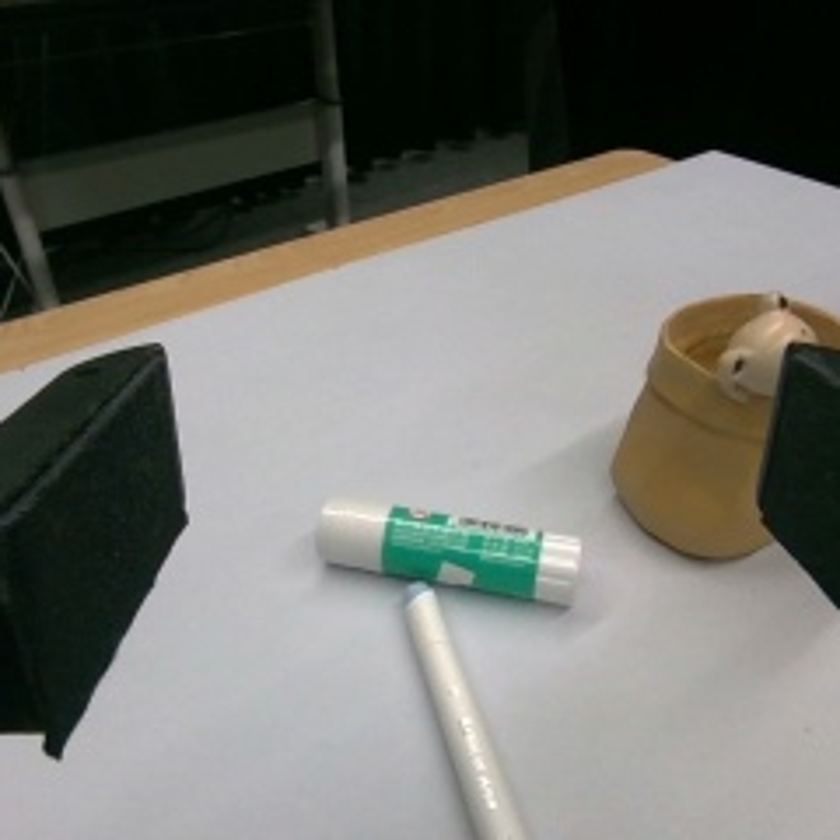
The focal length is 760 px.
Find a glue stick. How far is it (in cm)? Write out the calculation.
Position in the image: (418, 544)
Edges: (321, 526), (576, 573)
Span in the image = √((576 - 321)² + (573 - 526)²) = 259 px
Real span ≈ 9.4 cm
Depth = focal length · real span / span in the image = 760 · 9.4 / 259 = 27.6 cm
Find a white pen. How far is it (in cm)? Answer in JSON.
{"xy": [474, 757], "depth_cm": 22.5}
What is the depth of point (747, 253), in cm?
51.3
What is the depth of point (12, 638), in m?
0.069
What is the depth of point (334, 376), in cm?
40.4
